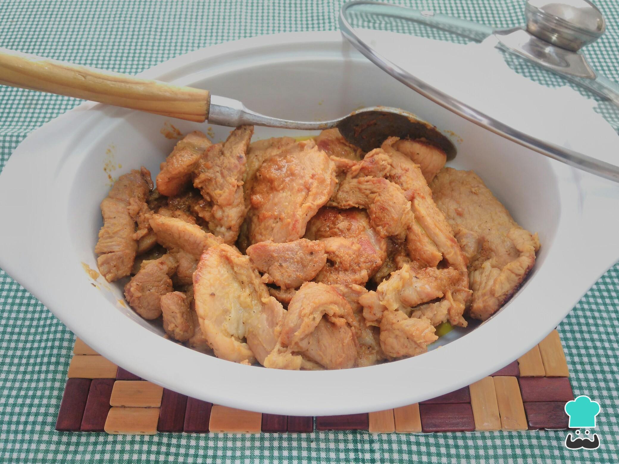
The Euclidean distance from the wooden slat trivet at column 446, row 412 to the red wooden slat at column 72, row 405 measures 0.184 m.
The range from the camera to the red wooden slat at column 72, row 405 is 0.278 m.
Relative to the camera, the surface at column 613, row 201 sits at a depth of 0.257 m.
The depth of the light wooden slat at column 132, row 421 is 0.272 m.
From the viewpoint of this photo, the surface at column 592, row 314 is 0.316 m away.
